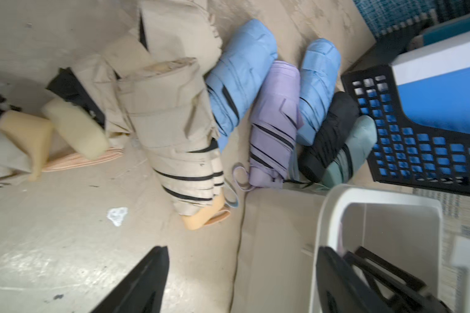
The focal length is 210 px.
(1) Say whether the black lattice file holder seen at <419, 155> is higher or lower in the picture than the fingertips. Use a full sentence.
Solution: The black lattice file holder seen at <419, 155> is higher in the picture.
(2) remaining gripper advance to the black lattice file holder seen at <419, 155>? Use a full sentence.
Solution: The approach depth from the fingertips to the black lattice file holder seen at <419, 155> is about 271 millimeters.
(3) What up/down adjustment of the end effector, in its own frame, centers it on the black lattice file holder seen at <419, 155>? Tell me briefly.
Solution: You'd move 113 millimeters down.
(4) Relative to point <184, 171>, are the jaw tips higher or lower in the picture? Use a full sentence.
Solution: In the picture, the jaw tips appear lower than point <184, 171>.
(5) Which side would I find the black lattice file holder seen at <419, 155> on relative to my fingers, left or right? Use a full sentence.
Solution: Measured against the claw, the black lattice file holder seen at <419, 155> lies right.
